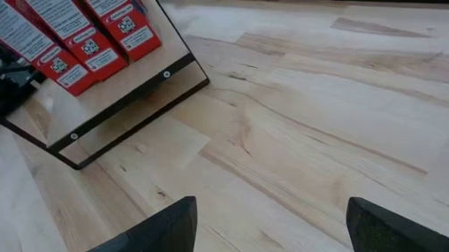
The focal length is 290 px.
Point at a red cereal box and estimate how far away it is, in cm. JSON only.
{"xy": [68, 19], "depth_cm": 31.4}
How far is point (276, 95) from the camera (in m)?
0.30
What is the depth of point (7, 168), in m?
0.46
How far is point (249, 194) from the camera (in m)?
0.24
